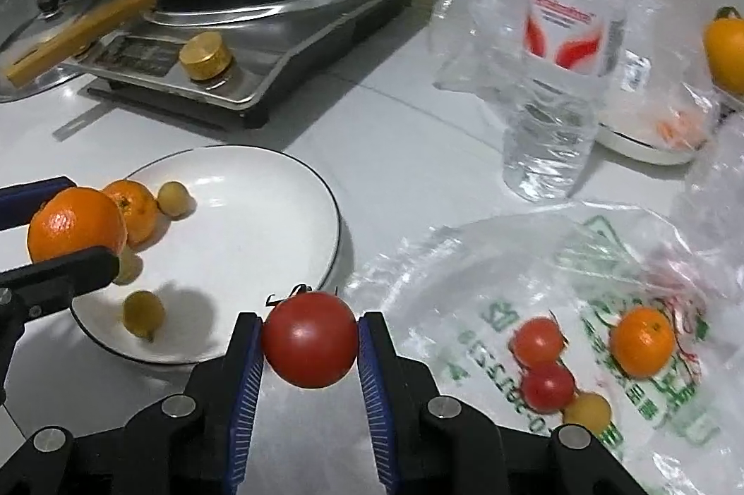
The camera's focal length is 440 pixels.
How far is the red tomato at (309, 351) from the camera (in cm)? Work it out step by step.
Real span ≈ 2.7 cm
Opposite edges: (309, 291), (309, 388)
Span in the image = 388 - 291 = 97 px
Depth = focal length · real span / span in the image = 440 · 2.7 / 97 = 12.2 cm
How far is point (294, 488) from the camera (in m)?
0.173
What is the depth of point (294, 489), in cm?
17.3
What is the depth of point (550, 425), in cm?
18.0
